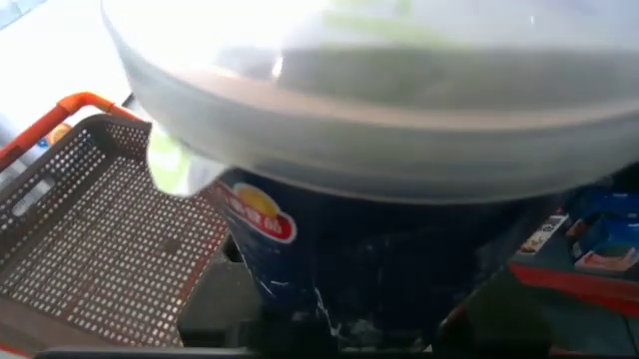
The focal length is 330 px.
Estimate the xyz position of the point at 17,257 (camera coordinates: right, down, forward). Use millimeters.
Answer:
(-464, 115, 503)

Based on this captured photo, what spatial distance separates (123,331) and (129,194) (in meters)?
0.235

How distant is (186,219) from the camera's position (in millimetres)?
532

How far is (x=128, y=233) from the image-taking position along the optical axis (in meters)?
0.521

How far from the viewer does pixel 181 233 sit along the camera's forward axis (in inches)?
20.32

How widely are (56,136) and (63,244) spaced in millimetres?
197

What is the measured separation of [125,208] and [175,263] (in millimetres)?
152

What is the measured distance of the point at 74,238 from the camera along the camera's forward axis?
521 millimetres

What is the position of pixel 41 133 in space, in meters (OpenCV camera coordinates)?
(-0.465, -0.085, 0.547)

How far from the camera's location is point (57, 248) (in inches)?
20.15

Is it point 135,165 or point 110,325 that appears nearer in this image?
point 110,325

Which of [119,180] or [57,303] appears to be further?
[119,180]

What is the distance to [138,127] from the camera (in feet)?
1.901

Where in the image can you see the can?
[369,260]

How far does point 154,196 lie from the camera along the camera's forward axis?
1.849 feet

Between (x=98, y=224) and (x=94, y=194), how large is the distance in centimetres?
6.9

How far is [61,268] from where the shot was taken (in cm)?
49.1
